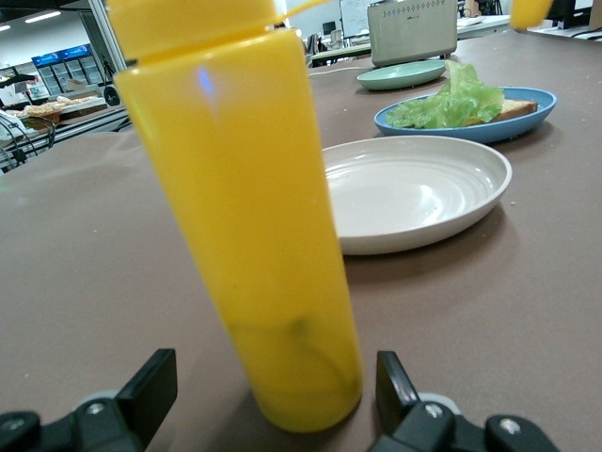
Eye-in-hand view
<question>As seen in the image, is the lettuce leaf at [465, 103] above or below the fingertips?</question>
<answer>The lettuce leaf at [465, 103] appears above the fingertips in the image.</answer>
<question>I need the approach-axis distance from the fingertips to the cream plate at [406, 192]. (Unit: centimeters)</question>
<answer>Roughly 13.8 centimeters.</answer>
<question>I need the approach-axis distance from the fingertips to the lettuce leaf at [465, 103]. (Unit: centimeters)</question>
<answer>Roughly 23.8 centimeters.</answer>
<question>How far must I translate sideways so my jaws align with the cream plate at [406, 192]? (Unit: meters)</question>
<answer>It's 0.096 meters to the right.</answer>
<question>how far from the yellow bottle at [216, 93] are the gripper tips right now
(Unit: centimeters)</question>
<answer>12.5 centimeters.</answer>
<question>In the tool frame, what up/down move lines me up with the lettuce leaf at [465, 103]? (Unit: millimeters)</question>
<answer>You'd move 165 millimeters up.</answer>
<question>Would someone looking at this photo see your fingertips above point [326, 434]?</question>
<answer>Yes.</answer>
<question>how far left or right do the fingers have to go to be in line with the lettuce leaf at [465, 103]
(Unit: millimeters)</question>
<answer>I'd say 184 millimeters to the right.</answer>
